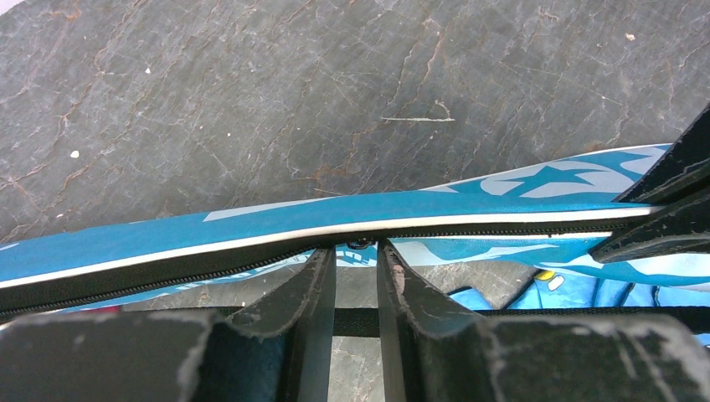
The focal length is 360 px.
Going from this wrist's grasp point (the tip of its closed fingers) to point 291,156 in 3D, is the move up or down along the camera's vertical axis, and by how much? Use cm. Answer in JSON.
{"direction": "up", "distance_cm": 6.0}

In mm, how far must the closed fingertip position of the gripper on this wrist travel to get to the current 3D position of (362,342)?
192

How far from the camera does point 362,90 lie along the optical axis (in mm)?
337

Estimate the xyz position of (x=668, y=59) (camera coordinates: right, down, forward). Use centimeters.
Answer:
(30.4, -14.2, 35.5)

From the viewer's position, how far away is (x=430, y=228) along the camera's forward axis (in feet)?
0.442

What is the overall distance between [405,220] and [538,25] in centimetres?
32.4

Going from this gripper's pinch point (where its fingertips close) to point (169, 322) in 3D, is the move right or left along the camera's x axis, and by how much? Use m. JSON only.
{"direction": "left", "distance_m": 0.016}

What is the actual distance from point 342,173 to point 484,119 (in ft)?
0.470

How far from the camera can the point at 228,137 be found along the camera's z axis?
32.6 centimetres

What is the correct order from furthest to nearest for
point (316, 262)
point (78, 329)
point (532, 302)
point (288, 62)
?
point (288, 62) → point (532, 302) → point (316, 262) → point (78, 329)

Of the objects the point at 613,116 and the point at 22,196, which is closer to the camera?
the point at 22,196

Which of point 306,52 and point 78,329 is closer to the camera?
point 78,329

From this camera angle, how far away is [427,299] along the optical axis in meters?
0.086

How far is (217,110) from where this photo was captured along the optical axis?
32.9cm

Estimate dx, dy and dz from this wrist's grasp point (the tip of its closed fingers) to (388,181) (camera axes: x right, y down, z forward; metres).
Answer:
(0.027, -0.037, 0.178)

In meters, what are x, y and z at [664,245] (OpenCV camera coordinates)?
(0.106, 0.015, 0.126)

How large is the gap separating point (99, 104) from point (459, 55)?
335 mm

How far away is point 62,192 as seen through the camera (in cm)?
31.4

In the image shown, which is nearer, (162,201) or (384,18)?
(162,201)

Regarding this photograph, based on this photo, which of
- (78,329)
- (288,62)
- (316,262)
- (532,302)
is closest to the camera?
(78,329)

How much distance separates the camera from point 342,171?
327mm

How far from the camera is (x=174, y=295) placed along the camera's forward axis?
0.316 m

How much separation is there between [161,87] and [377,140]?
0.667 ft

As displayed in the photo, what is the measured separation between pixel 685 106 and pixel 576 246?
315 millimetres

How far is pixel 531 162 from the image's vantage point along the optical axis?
0.337 m

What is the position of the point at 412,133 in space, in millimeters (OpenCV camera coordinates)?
(47, -63, 334)

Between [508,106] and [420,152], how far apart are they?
96 mm
